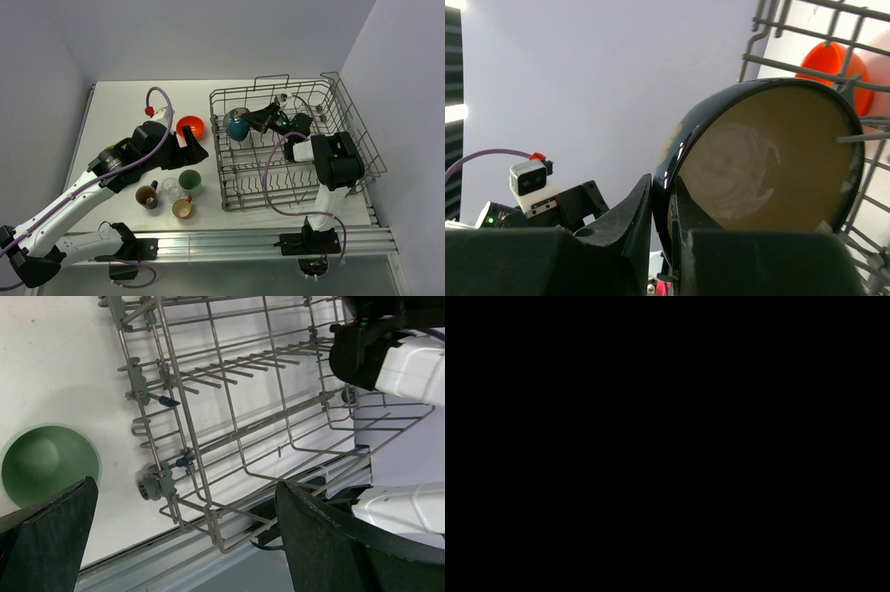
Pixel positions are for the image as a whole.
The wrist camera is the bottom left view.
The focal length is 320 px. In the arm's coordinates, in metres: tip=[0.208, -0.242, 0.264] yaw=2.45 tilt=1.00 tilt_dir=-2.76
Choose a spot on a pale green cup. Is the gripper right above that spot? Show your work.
Pale green cup: at (48, 464)
Going straight down, the gripper lands at: (58, 454)
Error right in the image ≈ -0.008 m
Error up in the image ≈ -0.012 m
Image right, in the arm's axes = (cos(yaw), sin(yaw)) = (cos(2.45), sin(2.45)) = (-0.770, 0.638)
Image up, in the arm's axes = (-sin(yaw), cos(yaw)) = (-0.638, -0.770)
Move = error right × image right + error up × image up = -0.008 × (-0.770, 0.638) + (-0.012) × (-0.638, -0.770) = (0.014, 0.004) m
Target = tip + move = (0.208, -0.242) + (0.014, 0.004) = (0.222, -0.238) m
Length of the move = √(0.014² + 0.004²) = 0.015 m
Lined up (within 0.02 m)? 0.015 < 0.02, so yes
